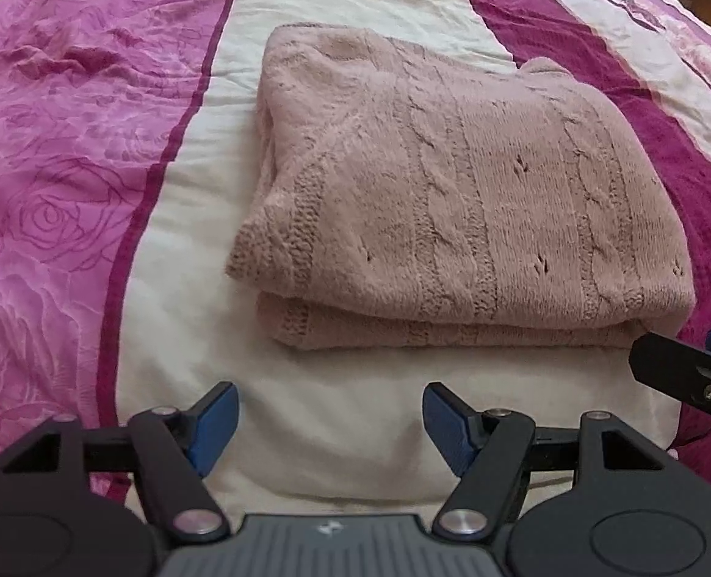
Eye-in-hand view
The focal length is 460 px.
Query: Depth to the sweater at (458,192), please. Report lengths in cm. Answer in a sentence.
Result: The range from the camera to the sweater at (458,192) is 18.4 cm.
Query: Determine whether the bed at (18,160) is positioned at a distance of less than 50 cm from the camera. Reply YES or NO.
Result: YES
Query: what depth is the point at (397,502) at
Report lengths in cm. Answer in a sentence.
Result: The z-distance from the camera to the point at (397,502) is 16.0 cm.
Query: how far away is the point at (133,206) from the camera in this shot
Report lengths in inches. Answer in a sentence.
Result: Relative to the camera, the point at (133,206) sits at a depth of 7.9 in.
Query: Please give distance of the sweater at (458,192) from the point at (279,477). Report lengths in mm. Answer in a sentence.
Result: distance from the sweater at (458,192) to the point at (279,477) is roughly 134 mm
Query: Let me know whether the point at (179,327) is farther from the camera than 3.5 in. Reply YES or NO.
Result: YES
